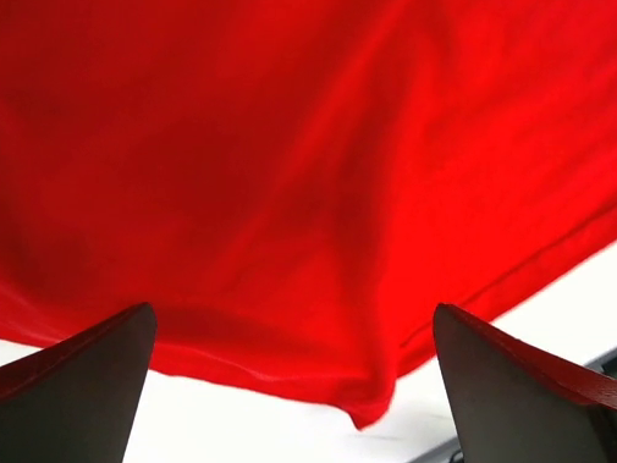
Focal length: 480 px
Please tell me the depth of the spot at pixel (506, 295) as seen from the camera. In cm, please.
22.3 cm from the camera.
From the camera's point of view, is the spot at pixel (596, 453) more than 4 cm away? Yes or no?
yes
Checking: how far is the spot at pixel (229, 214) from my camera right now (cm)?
15.9 cm or so.
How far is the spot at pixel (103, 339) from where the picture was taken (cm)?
Depth: 11.0 cm.
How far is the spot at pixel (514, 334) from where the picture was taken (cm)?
25.8 cm.
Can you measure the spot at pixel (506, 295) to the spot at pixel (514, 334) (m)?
0.047 m
